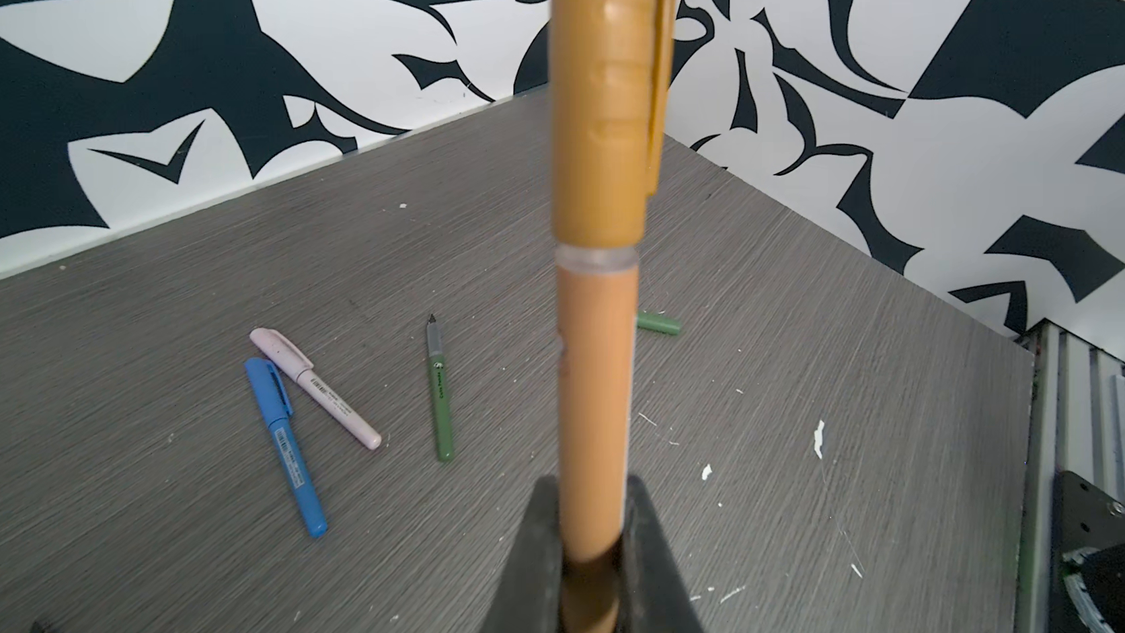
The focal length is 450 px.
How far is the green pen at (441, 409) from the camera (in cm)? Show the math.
Physical span ≈ 12.1 cm
Edge pixels: (432, 314), (446, 462)
Apparent span = √((446 − 432)² + (462 − 314)²) = 149 px
Distance = focal length × physical span ÷ apparent span = 450 × 12.1 ÷ 149 = 36.5 cm
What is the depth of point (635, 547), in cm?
7.3
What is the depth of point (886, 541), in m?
0.34
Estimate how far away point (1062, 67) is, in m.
0.45
